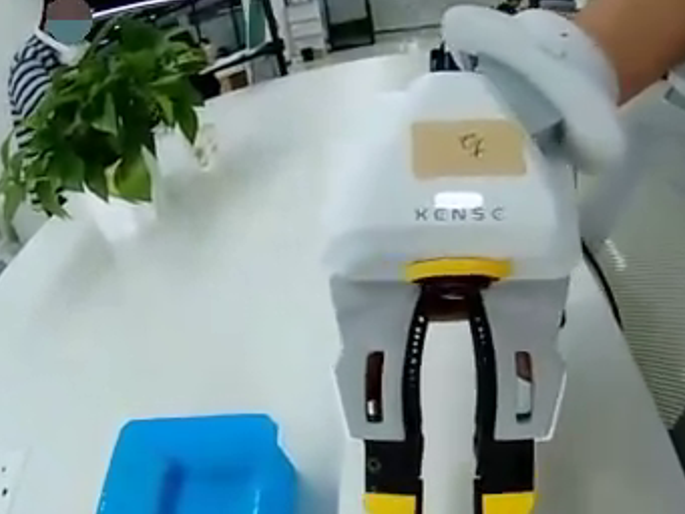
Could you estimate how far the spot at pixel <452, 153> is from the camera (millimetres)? about 91 mm
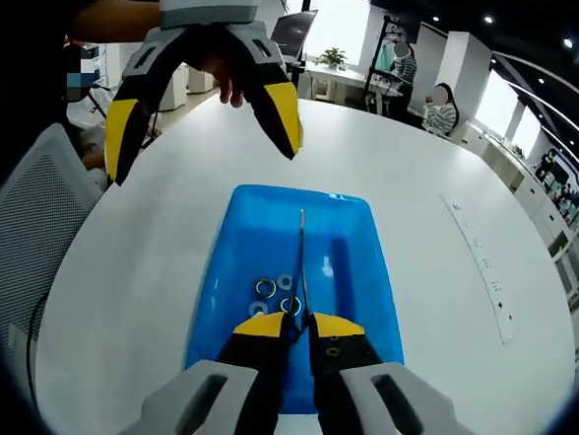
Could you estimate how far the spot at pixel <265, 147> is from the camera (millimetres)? about 344 mm
